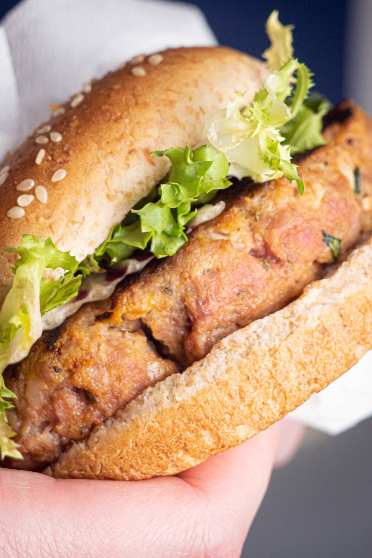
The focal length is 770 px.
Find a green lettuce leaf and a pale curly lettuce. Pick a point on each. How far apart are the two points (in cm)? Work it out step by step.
Green lettuce leaf: pixel (166, 206), depth: about 19.6 cm
Pale curly lettuce: pixel (270, 119), depth: about 19.7 cm
Offset across the image: about 3.5 cm
Depth offset = 19.7 - 19.6 = 0.1 cm
Total distance = sqrt(offset across the image^2 + depth offset^2) = sqrt(3.5^2 + 0.1^2) = 3.5 cm
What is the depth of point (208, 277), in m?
0.201
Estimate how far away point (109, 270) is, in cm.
20.8
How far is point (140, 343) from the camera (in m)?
0.204
